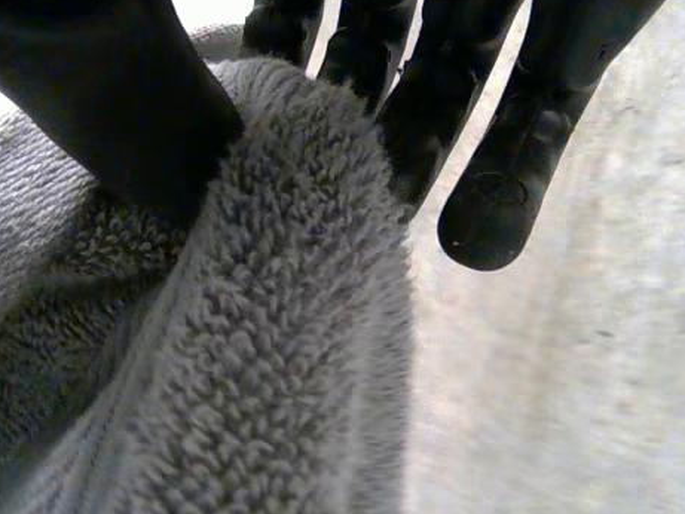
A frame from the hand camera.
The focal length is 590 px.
Operator: i need the depth for pixel [589, 458]
Report lengths in millimeters.
Robot: about 631 millimetres
Operator: Guess how far pixel [633, 158] is from the lens. Report lengths in millimeters.
Robot: about 687 millimetres
Operator: depth of pixel [557, 406]
Report lengths in millimeters.
Robot: about 661 millimetres
Operator: Check: pixel [592, 256] nearer than 420 millimetres to camera?
Robot: no
Operator: Calculate the distance from pixel [516, 458] to pixel [549, 195]. Report lengths in millimeters.
Robot: about 313 millimetres
Operator: Estimate how far pixel [592, 256] lies from pixel [633, 158] in the physical scene. Report lengths in millimeters.
Robot: about 120 millimetres
Operator: Taking 300 millimetres as the threshold, is pixel [516, 458] beyond it from the camera?
Robot: yes
